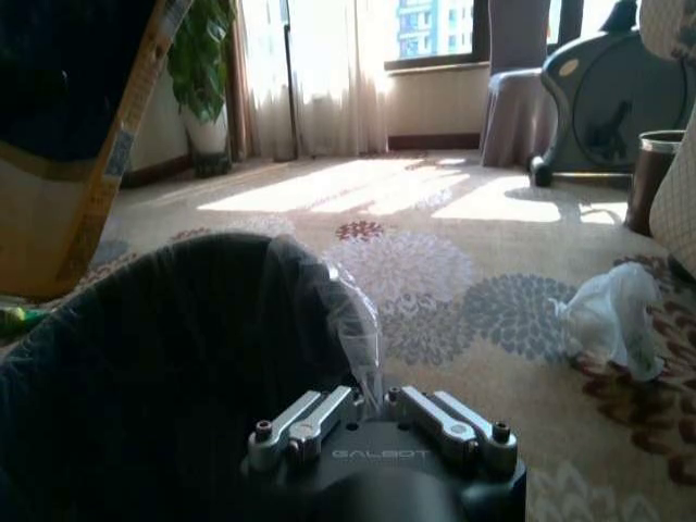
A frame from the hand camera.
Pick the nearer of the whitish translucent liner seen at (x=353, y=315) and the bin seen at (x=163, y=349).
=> The whitish translucent liner.
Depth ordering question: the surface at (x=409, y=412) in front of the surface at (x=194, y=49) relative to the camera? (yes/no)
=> Yes.
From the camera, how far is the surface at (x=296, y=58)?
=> About 3.015 meters.
